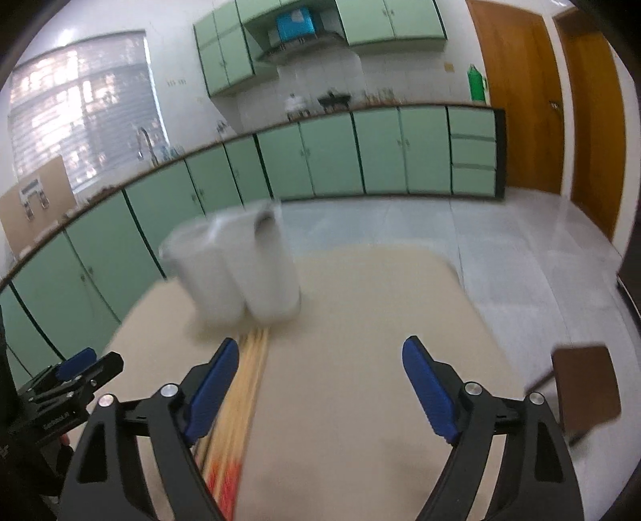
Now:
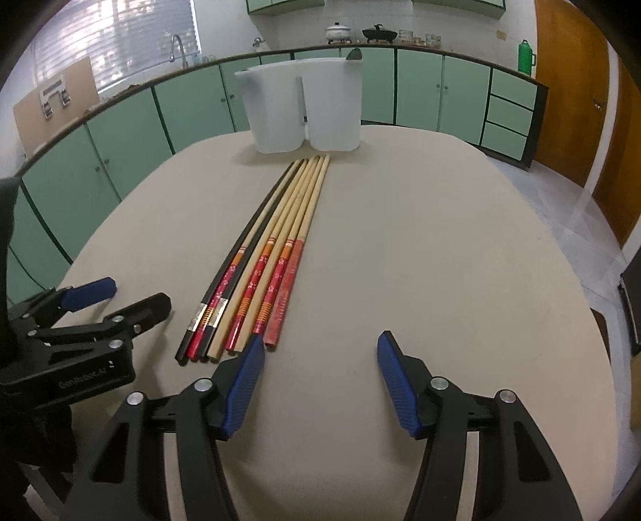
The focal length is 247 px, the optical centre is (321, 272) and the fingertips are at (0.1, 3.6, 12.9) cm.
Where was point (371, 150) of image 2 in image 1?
[314, 307]
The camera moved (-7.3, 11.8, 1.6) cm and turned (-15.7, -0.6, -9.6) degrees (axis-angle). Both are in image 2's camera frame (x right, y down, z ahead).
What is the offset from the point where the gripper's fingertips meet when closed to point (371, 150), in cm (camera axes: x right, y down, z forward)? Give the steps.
In image 1: (314, 307)
Lens distortion: too large to triangulate
Estimated depth ≈ 28.6 cm
Right of the camera ≈ 6.5 cm
Down from the camera ≈ -15.7 cm
Offset = (right, down, depth) − fingertips = (6.5, -15.7, 28.6) − (0.1, 3.6, 12.9) = (6.4, -19.3, 15.7) cm
If I closed now, would that point be between the fingertips? no
